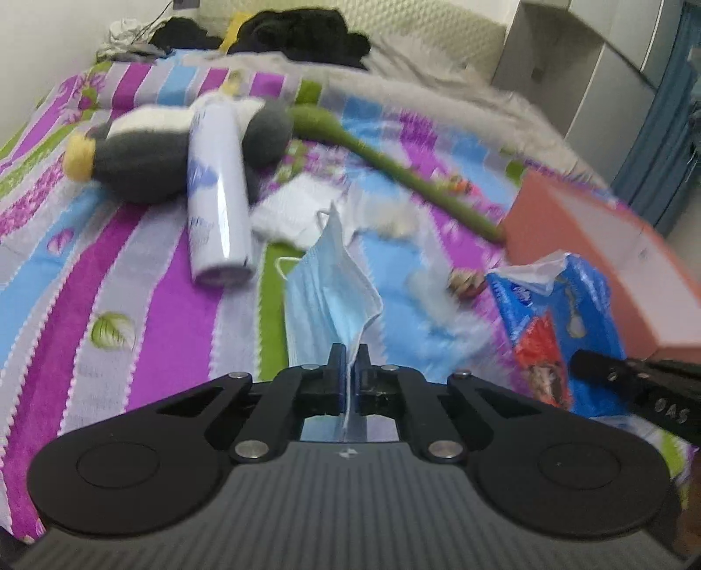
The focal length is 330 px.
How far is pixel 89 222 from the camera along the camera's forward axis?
0.960ft

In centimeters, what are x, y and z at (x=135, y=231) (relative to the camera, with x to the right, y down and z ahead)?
(-23.4, -4.7, 30.2)

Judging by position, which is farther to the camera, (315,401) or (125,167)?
(125,167)

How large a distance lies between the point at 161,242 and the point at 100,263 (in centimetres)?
7.1

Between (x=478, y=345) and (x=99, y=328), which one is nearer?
(x=99, y=328)

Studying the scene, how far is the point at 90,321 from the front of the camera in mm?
212

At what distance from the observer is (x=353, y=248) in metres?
0.353

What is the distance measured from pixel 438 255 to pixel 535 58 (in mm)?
2198

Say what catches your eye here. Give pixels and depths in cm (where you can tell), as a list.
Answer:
- mask (331, 281)
- penguin toy (145, 154): 27.3 cm
- box (614, 246): 46.6 cm
- sheet (145, 281): 25.9 cm
- white spray can (217, 189): 27.5 cm
- white cloth (289, 211): 36.5 cm

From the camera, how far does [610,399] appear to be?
15.0 centimetres

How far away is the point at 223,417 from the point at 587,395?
0.214 m

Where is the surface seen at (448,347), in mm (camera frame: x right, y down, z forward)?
(90, 66, 285)

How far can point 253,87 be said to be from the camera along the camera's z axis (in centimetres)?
55.7

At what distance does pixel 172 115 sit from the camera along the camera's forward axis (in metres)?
0.314

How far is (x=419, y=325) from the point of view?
0.297 metres

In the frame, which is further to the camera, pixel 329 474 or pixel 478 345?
pixel 478 345

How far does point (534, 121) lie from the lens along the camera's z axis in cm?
101.2

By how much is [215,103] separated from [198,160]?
9.0 centimetres
